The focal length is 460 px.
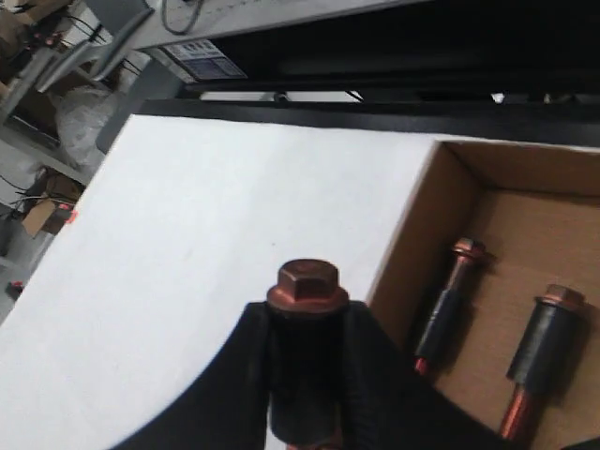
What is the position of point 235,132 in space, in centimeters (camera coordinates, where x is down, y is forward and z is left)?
(-7.3, 47.2, 7.2)

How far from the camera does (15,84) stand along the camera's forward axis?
1823 millimetres

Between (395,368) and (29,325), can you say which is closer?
(395,368)

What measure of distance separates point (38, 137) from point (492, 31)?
2356mm

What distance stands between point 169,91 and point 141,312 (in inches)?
41.94

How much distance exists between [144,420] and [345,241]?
203mm

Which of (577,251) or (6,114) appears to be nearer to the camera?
(577,251)

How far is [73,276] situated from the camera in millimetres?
539

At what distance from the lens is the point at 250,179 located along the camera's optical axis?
0.41 meters

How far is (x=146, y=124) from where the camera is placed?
62.9 cm

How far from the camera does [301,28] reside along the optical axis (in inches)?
15.34

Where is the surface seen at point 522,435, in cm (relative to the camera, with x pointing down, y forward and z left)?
(9.5, 19.1, -8.9)

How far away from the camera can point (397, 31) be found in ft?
1.14

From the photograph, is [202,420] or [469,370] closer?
[202,420]

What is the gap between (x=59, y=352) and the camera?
47.5 centimetres

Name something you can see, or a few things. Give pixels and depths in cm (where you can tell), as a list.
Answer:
- cardboard box (412, 235)
- sticker (202, 61): 52.7 cm

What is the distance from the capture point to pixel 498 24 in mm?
305
